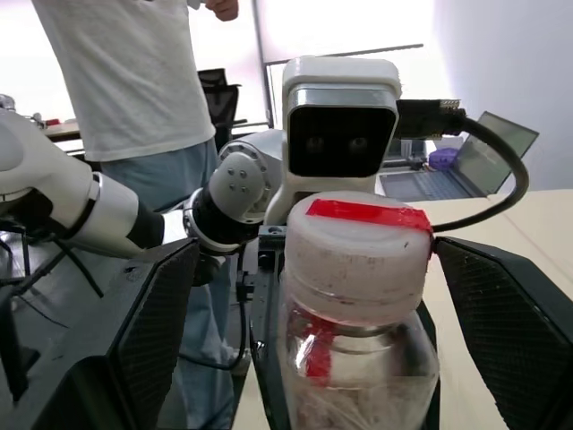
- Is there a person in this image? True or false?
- True.
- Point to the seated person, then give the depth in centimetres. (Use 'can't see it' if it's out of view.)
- can't see it
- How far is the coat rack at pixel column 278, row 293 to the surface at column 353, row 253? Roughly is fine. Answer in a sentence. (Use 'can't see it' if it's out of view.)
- can't see it
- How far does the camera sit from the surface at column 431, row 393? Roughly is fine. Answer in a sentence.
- It's roughly 10 cm from the lens.
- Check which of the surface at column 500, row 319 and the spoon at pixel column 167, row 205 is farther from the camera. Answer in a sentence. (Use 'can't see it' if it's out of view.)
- can't see it
